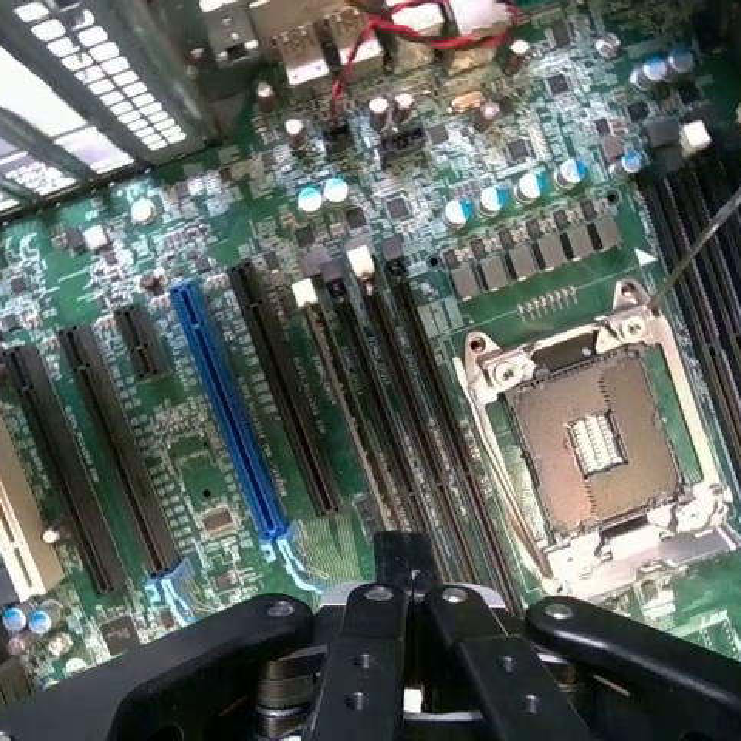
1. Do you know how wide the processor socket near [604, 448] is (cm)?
7.7
